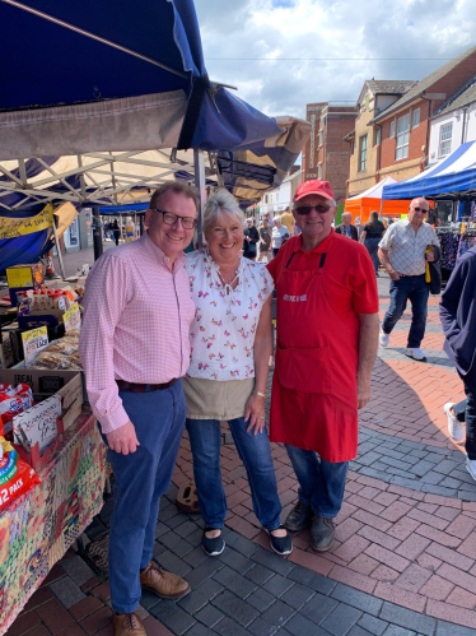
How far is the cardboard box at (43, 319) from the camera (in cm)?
333.2
